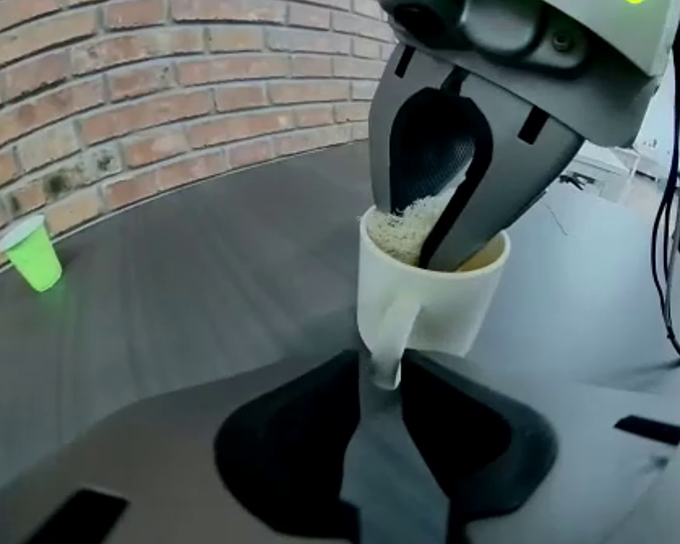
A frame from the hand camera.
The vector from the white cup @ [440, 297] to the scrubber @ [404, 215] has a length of 6.0 cm.
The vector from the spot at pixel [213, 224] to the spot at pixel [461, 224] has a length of 33.6 cm.
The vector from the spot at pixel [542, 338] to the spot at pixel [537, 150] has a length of 16.0 cm.
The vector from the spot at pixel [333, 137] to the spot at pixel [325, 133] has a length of 3.2 cm.
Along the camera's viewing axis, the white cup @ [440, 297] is 9.1 cm out.
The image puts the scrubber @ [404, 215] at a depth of 13.3 cm.
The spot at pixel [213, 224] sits 33.8 cm from the camera.
